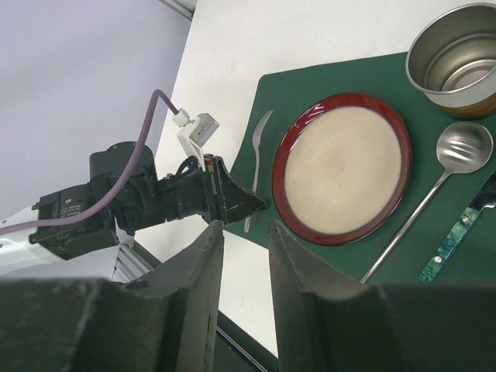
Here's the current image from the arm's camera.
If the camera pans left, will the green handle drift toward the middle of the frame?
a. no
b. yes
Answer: a
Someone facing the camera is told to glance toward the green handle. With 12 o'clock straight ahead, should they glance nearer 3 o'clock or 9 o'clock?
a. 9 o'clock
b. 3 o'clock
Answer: a
